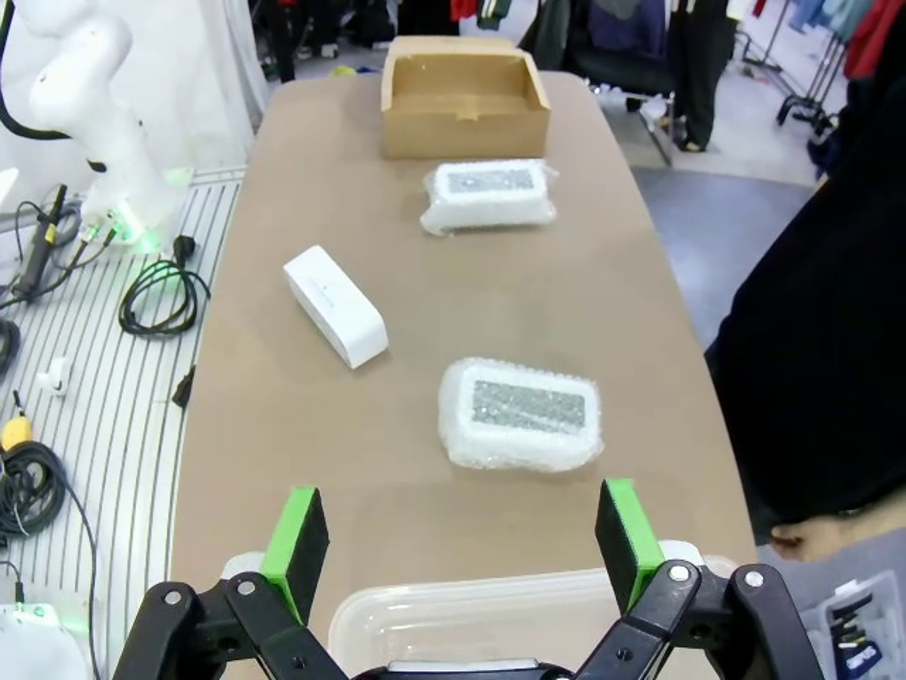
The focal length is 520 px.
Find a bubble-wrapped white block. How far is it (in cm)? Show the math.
Location: (507, 414)
Opposite edges: (440, 411), (599, 419)
Apparent size = √((599 - 440)² + (419 - 411)²) = 159 px
Actual size ≈ 15.0 cm
Depth = focal length × actual size / apparent size = 520 × 15.0 / 159 = 49.1 cm
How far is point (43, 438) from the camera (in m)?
0.621
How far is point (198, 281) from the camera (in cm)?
77.0
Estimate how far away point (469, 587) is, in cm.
34.8
